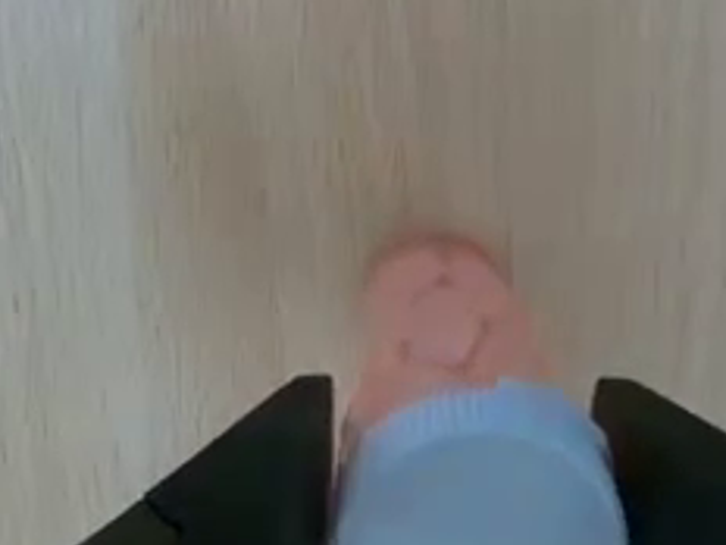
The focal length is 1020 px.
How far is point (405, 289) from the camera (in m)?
0.142
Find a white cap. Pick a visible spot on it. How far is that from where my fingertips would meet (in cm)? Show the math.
Where the fingertips would meet: pixel (466, 436), depth ≈ 11.0 cm
White cap: pixel (477, 521), depth ≈ 8.9 cm
Forward = object depth − fingertip depth = 8.9 − 11.0 = -2.1 cm
Right of the fingertips ≈ -0.1 cm
Down from the fingertips ≈ 0.4 cm
Total distance = √(forward² + right² + down²) = √((-2.1)² + (-0.1)² + 0.4²) = 2.1 cm
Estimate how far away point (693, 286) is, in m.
0.153
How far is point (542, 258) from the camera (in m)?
0.151
